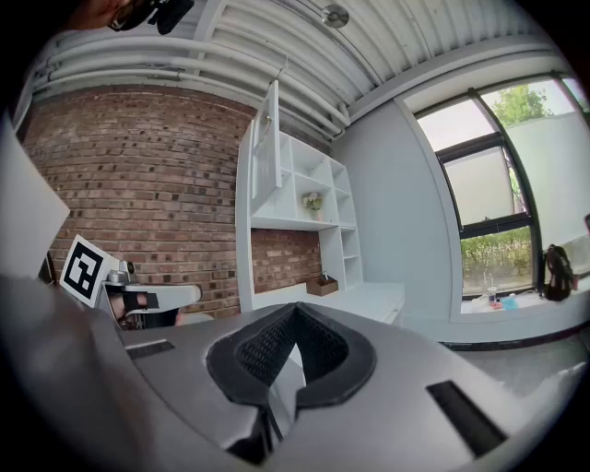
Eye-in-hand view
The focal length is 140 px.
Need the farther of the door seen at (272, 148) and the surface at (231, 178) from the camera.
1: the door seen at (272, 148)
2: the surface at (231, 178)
2
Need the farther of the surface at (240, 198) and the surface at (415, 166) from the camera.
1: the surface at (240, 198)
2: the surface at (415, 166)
2
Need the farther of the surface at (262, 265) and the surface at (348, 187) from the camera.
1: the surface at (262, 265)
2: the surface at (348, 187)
2
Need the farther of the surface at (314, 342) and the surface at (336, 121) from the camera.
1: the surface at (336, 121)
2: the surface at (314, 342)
1
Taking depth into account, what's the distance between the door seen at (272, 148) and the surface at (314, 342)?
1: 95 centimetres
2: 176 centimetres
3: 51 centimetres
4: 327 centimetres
3
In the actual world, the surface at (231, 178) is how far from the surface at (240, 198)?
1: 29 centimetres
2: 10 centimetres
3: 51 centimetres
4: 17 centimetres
1
